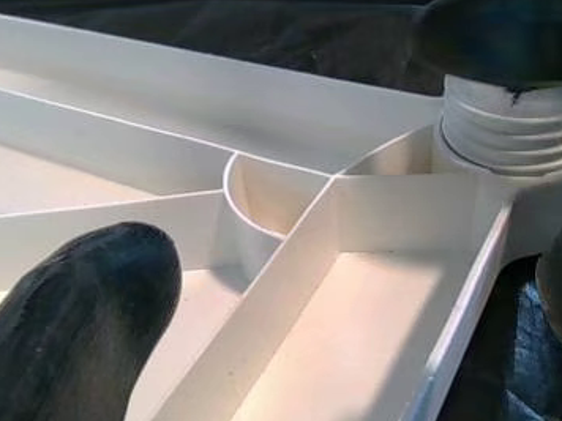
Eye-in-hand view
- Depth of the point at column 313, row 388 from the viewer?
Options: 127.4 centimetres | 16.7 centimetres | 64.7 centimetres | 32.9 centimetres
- 16.7 centimetres
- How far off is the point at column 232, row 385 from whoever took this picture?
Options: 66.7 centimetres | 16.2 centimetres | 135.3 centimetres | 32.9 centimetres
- 16.2 centimetres
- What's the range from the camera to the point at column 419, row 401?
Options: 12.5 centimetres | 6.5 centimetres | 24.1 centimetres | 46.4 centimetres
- 12.5 centimetres
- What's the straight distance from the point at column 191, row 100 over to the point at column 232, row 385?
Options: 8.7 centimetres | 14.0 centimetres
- 14.0 centimetres
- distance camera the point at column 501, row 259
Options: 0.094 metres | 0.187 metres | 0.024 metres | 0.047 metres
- 0.187 metres
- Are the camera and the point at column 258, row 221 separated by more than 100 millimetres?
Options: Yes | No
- Yes
